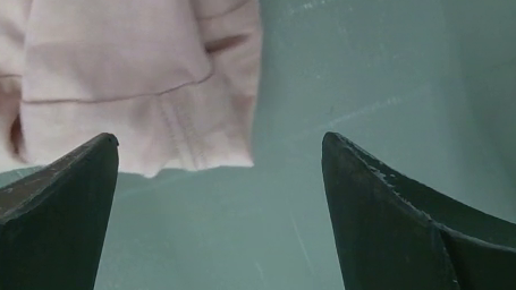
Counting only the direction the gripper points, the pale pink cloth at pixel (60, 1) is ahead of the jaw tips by 0.059 m.
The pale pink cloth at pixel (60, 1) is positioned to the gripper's left.
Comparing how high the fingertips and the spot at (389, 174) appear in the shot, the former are higher.
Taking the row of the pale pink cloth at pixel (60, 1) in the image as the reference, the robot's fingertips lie below it.
